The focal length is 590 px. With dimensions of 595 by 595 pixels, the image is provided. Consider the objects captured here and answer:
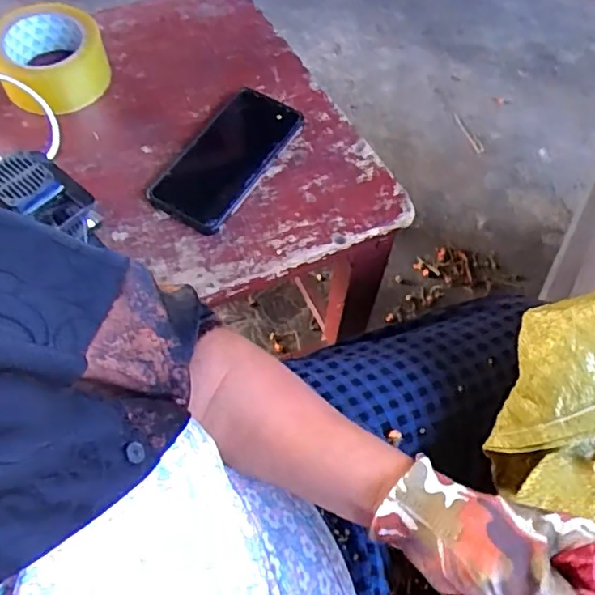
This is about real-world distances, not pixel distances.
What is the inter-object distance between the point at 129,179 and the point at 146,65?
6.90 inches

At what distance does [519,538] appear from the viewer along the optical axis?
0.27m

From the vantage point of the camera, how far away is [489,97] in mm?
1559

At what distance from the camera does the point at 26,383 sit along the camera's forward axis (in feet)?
0.78

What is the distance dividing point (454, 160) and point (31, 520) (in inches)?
53.96

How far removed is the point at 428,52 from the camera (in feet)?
5.80

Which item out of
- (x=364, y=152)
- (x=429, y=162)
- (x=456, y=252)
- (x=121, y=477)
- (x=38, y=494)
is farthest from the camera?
(x=429, y=162)

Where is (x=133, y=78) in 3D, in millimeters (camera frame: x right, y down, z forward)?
(-187, -251, 671)

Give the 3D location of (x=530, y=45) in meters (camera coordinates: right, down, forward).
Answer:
(0.643, -0.694, 1.622)

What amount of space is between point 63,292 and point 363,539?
269 millimetres

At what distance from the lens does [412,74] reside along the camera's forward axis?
1698 millimetres

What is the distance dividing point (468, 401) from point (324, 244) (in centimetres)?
19.2

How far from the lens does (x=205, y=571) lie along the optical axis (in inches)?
10.41

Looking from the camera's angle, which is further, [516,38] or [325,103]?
[516,38]

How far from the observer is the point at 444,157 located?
4.720ft

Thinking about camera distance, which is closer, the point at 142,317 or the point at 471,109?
the point at 142,317

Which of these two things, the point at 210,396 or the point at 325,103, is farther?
the point at 325,103

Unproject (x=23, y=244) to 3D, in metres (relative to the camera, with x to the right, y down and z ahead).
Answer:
(-0.130, -0.025, 0.278)

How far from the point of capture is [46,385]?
0.797ft

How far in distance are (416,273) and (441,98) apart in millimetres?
671

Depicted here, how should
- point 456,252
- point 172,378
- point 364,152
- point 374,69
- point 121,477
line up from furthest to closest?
point 374,69 → point 456,252 → point 364,152 → point 172,378 → point 121,477

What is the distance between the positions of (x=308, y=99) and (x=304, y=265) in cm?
24.0

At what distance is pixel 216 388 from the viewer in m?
0.36
